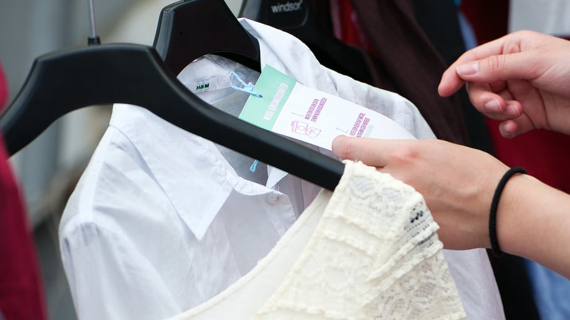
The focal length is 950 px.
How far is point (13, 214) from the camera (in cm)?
43.6
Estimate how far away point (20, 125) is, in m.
0.544
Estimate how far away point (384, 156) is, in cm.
59.2
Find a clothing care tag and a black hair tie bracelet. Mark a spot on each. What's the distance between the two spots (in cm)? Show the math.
Clothing care tag: pixel (313, 113), depth ≈ 64.1 cm
Black hair tie bracelet: pixel (494, 208), depth ≈ 59.0 cm
Offset in the image plane ≈ 12.8 cm
Depth offset = 64.1 - 59.0 = 5.1 cm
Total distance = sqrt(offset in the image plane^2 + depth offset^2) = sqrt(12.8^2 + 5.1^2) = 13.8 cm
